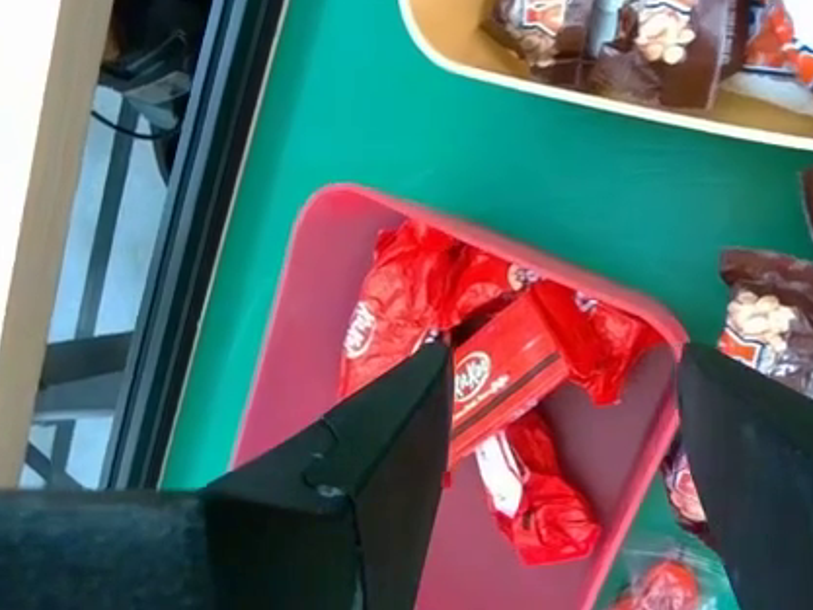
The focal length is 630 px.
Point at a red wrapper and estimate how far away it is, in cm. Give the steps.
Position in the image: (541, 511)
Opposite edges: (494, 516), (565, 479)
Span in the image = √((565 - 494)² + (516 - 479)²) = 80 px
Real span ≈ 2.8 cm
Distance = focal length × real span / span in the image = 630 × 2.8 / 80 = 22.1 cm
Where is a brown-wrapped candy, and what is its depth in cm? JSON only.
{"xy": [537, 24], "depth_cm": 20.4}
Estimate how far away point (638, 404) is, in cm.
22.1
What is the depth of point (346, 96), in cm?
26.9
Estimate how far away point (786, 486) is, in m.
0.071
